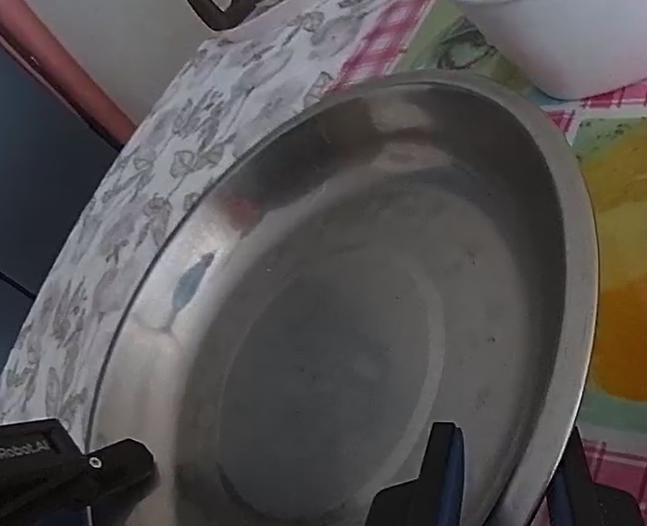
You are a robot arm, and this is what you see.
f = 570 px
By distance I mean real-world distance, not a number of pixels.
From the spot at pixel column 495, row 334 to the spot at pixel column 422, row 365 it is 28 millimeters.
distance from the spot at pixel column 518, row 418 to the spot at pixel column 333, row 394 is roughly 76 millimeters
As far as I can tell, the spot at pixel column 441, row 196 is 194 millimeters from the camera.
In this image, the depth of the spot at pixel column 422, row 365 is roughly 173 millimeters.
